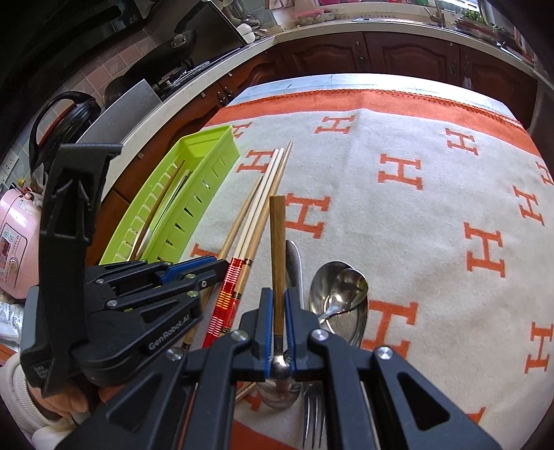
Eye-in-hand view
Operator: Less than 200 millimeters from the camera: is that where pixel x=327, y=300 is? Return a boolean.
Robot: true
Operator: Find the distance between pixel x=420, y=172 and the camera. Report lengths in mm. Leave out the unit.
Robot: 169
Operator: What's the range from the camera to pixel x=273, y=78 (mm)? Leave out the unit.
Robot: 652
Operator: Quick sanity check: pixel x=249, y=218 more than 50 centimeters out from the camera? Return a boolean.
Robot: false
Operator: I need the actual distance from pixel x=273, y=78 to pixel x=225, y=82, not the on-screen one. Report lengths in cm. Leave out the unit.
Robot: 26.8
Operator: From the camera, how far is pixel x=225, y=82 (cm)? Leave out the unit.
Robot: 48.7
